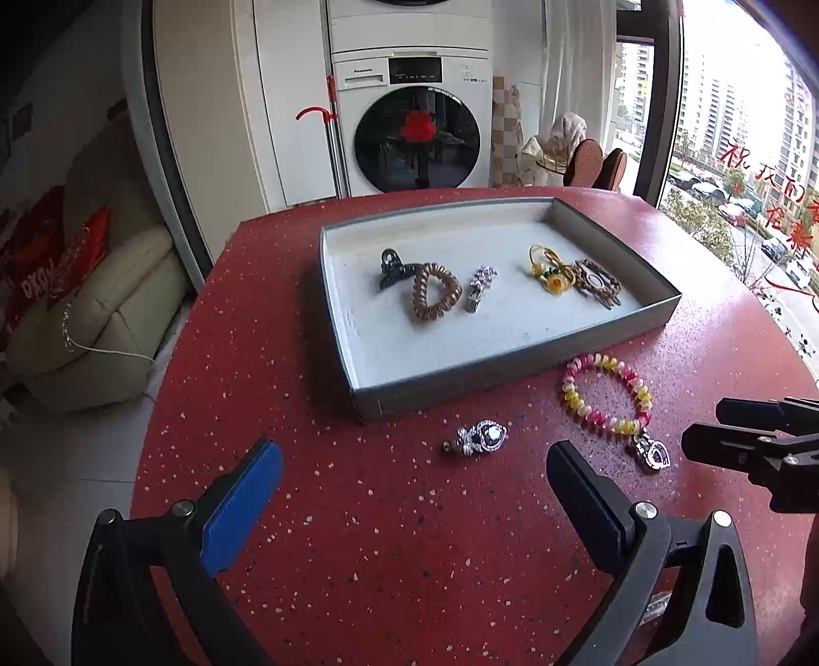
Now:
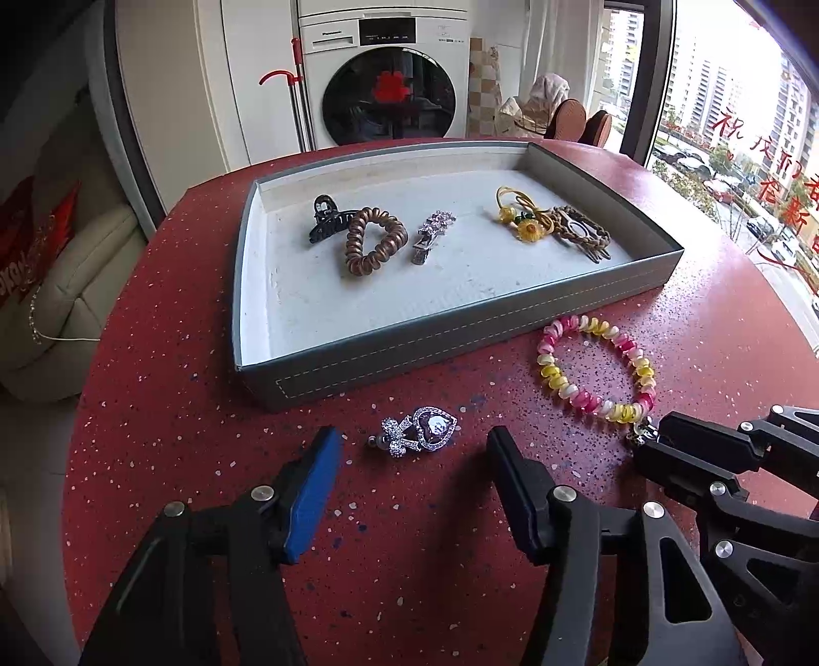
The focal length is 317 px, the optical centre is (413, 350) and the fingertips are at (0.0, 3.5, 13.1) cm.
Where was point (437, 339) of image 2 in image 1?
[490, 373]
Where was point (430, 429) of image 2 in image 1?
[488, 436]
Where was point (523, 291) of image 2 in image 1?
[553, 338]
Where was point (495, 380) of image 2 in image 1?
[531, 402]
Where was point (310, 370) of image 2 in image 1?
[404, 393]
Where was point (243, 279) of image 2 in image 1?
[335, 319]
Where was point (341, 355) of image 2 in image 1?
[426, 384]
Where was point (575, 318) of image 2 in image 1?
[591, 356]
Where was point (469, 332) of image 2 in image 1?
[512, 368]
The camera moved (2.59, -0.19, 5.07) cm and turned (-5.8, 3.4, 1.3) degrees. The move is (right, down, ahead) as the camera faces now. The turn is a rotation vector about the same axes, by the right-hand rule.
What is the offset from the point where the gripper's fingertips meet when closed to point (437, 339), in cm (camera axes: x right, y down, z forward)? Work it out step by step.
Same point in image 1: (490, 373)
Lens distortion: too large to triangulate
Estimated depth ≈ 13.2 cm
Right of the camera = (x − centre x) × depth ÷ focal length = (437 − 413) × 13.2 ÷ 317 = 1.0 cm
Down from the camera = (y − centre y) × depth ÷ focal length = (339 − 350) × 13.2 ÷ 317 = -0.5 cm
From the fingertips = (right, down, depth) − fingertips = (1.0, -0.5, 13.2) − (0.0, 3.5, 13.1) = (1.0, -4.0, 0.1) cm
Between the fingers? no
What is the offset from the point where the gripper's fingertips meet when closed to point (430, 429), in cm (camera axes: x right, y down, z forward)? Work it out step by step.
Same point in image 1: (488, 436)
Lens distortion: too large to triangulate
Estimated depth ≈ 12.2 cm
Right of the camera = (x − centre x) × depth ÷ focal length = (430 − 413) × 12.2 ÷ 317 = 0.7 cm
Down from the camera = (y − centre y) × depth ÷ focal length = (429 − 350) × 12.2 ÷ 317 = 3.0 cm
From the fingertips = (right, down, depth) − fingertips = (0.7, 3.0, 12.2) − (0.0, 3.5, 13.1) = (0.7, -0.5, -0.9) cm
Between the fingers? yes
